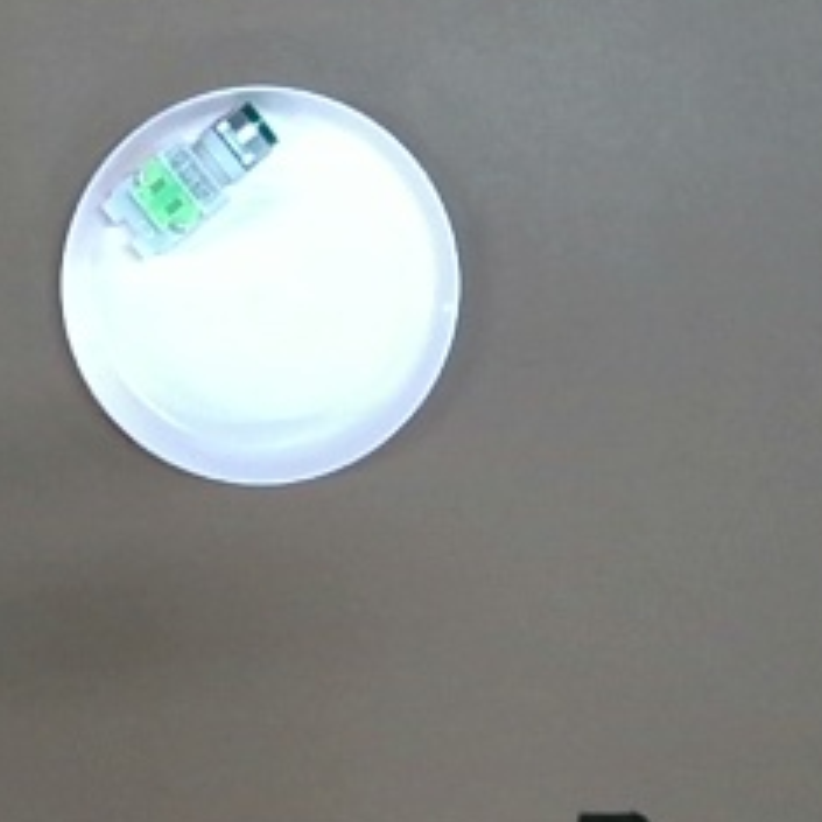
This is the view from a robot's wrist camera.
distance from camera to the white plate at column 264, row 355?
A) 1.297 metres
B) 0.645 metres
B

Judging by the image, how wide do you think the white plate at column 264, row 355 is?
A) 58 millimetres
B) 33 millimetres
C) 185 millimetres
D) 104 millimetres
C

